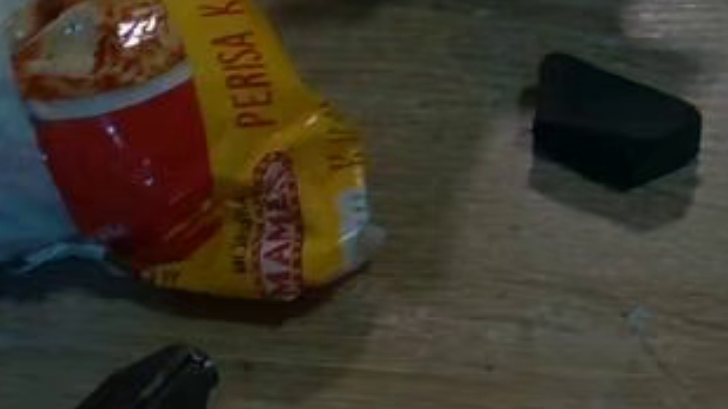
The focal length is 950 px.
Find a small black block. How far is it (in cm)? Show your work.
Location: (614, 118)
Edges: (533, 99), (691, 161)
Apparent span = √((691 - 533)² + (161 - 99)²) = 170 px
Real span ≈ 3.1 cm
Distance = focal length · real span / apparent span = 950 · 3.1 / 170 = 17.3 cm
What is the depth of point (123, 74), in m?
0.151
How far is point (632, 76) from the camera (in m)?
0.192
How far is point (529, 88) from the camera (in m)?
0.194
